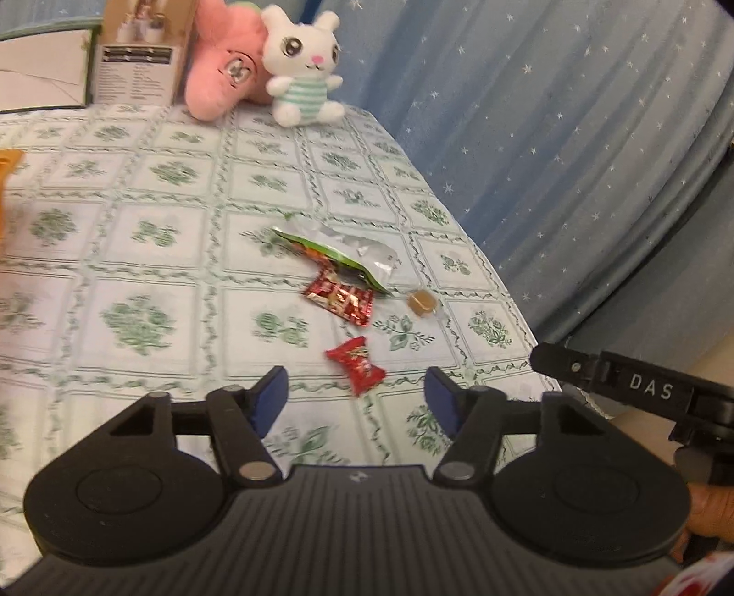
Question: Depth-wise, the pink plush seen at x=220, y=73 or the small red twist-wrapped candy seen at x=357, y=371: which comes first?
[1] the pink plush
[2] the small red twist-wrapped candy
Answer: 2

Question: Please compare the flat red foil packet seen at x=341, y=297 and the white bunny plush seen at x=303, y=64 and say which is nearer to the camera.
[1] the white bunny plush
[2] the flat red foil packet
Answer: 2

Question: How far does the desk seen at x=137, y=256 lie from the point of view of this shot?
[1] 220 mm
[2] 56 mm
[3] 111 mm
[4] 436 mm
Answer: 1

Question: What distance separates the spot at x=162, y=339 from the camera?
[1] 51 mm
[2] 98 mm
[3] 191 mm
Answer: 3

